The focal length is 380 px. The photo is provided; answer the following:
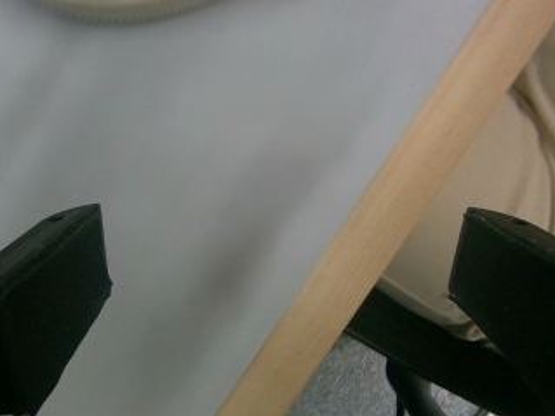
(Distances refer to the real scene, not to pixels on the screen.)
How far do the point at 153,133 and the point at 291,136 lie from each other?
5.7 cm

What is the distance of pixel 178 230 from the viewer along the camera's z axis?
15.9cm

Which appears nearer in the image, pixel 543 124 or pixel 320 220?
pixel 320 220

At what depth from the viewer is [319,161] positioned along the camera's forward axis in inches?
6.50

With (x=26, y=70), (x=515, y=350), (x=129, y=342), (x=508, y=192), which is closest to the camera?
(x=515, y=350)

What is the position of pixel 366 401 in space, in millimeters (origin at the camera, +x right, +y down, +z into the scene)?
(190, 418, 831)

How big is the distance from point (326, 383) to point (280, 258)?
0.737m

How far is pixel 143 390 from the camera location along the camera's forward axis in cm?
16.5

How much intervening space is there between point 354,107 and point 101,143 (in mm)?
107

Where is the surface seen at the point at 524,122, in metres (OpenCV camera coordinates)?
(0.165, -0.057, 0.268)

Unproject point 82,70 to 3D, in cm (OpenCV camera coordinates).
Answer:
(-7.8, -5.5, 14.4)

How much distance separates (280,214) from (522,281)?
9.9cm

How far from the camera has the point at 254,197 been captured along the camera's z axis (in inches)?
6.39

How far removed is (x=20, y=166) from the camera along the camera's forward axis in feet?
0.473

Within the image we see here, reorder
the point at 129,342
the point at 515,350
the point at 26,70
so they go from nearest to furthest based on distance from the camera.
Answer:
the point at 515,350, the point at 26,70, the point at 129,342

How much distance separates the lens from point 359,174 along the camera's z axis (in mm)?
169

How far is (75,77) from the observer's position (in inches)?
5.66

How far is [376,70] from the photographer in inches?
6.53

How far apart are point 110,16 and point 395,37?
0.118 metres

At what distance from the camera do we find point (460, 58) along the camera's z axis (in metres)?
0.175

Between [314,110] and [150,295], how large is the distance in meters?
0.106

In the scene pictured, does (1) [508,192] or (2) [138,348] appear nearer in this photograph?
(2) [138,348]

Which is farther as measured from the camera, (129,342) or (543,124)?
(543,124)
